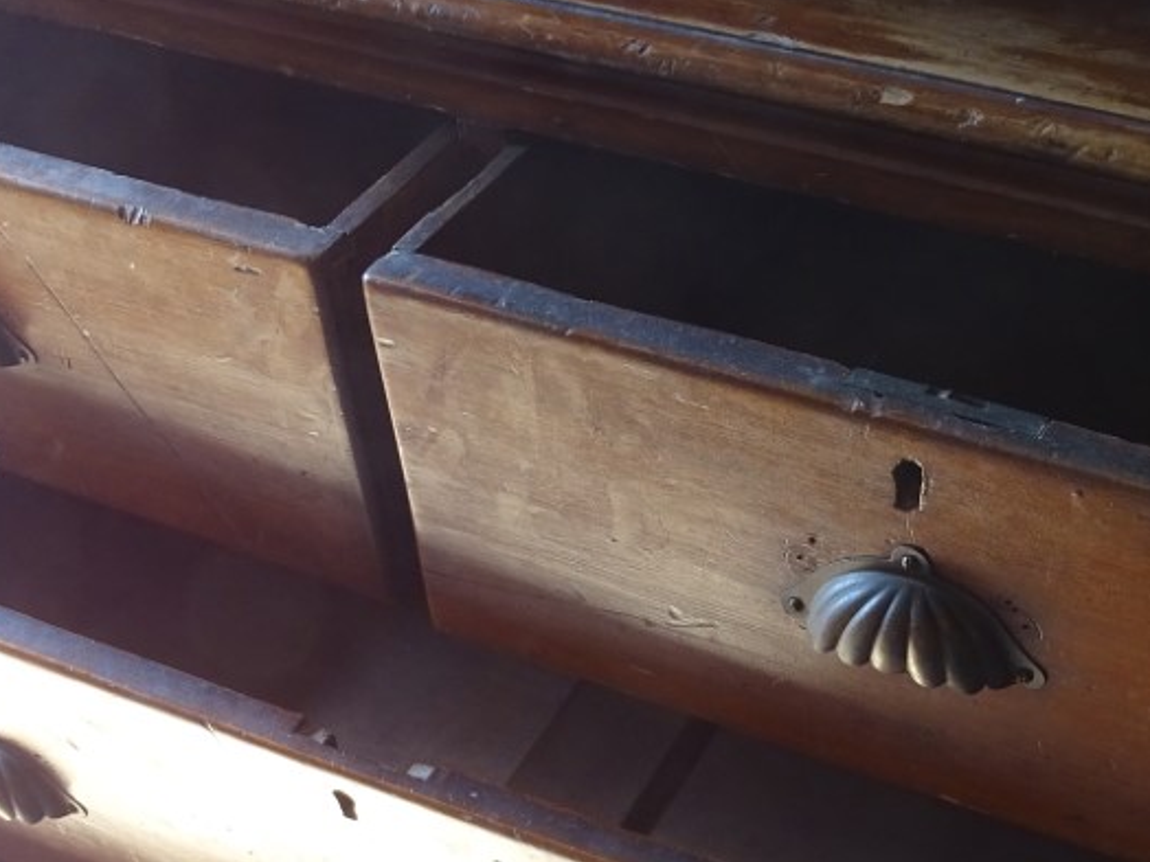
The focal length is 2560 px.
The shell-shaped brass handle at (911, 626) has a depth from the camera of 93.3 cm.
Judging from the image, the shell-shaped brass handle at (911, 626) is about 9.7 cm long.
